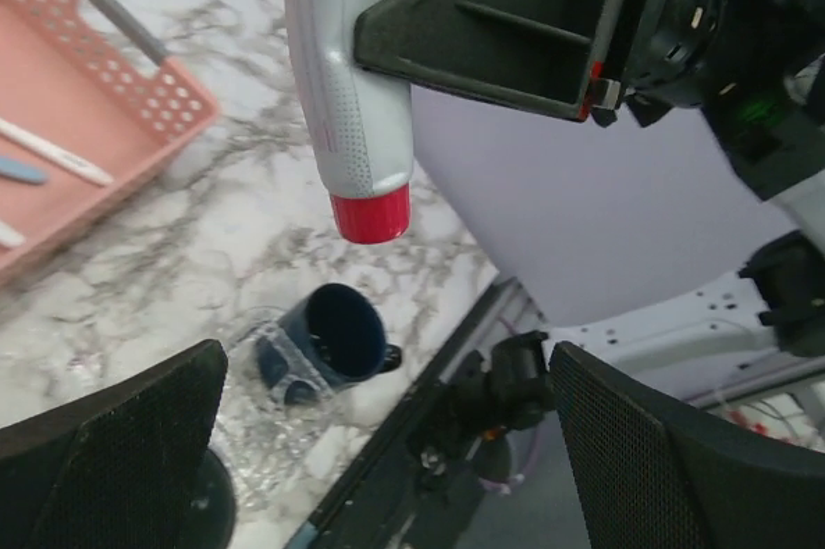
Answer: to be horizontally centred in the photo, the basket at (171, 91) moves right.
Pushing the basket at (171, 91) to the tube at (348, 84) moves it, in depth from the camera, closer
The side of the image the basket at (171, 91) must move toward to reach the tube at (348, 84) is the right.
